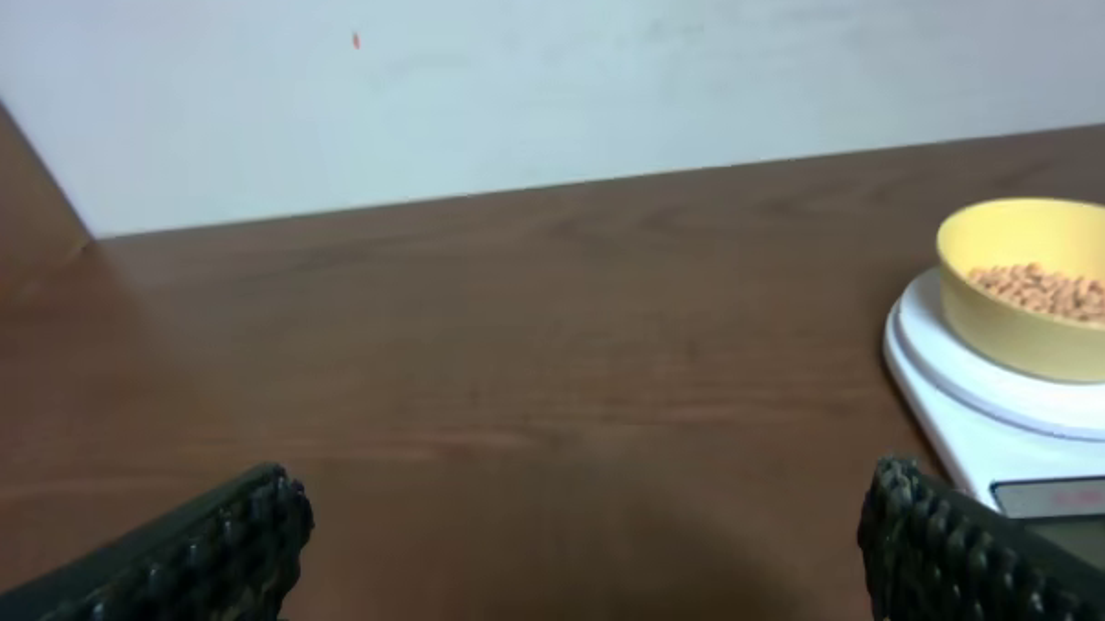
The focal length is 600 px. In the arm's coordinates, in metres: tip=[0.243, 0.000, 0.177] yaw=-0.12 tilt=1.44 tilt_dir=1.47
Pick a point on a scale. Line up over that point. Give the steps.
Scale: at (1050, 447)
Spot straight below the gripper: below the image
Offset right in the image ~ 0.198 m
Offset up in the image ~ 0.128 m
Image right, in the arm's axes = (cos(yaw), sin(yaw)) = (cos(-0.12), sin(-0.12)) = (0.993, -0.120)
Image up, in the arm's axes = (-sin(yaw), cos(yaw)) = (0.120, 0.993)
Move = offset right * image right + offset up * image up = 0.198 * (0.993, -0.120) + 0.128 * (0.120, 0.993) = (0.212, 0.103) m
Goal = tip + move = (0.243, 0.000) + (0.212, 0.103) = (0.455, 0.103) m
Distance to move = sqrt(0.212**2 + 0.103**2) = 0.236 m
Lined up before the move (within 0.02 m)? 0.236 >= 0.02, so no
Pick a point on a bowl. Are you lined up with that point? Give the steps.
Bowl: at (1094, 242)
Spot straight below the gripper: below the image
Offset right in the image ~ 0.270 m
Offset up in the image ~ 0.228 m
Image right, in the arm's axes = (cos(yaw), sin(yaw)) = (cos(-0.12), sin(-0.12)) = (0.993, -0.120)
Image up, in the arm's axes = (-sin(yaw), cos(yaw)) = (0.120, 0.993)
Move = offset right * image right + offset up * image up = 0.270 * (0.993, -0.120) + 0.228 * (0.120, 0.993) = (0.295, 0.194) m
Goal = tip + move = (0.243, 0.000) + (0.295, 0.194) = (0.538, 0.194) m
Distance to move = sqrt(0.295**2 + 0.194**2) = 0.353 m
Lined up (within 0.02 m)? 0.353 >= 0.02, so no
